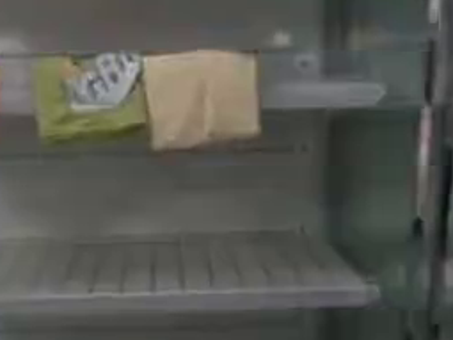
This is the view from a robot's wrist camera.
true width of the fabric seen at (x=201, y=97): 186 mm
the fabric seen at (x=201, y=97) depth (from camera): 1009 mm
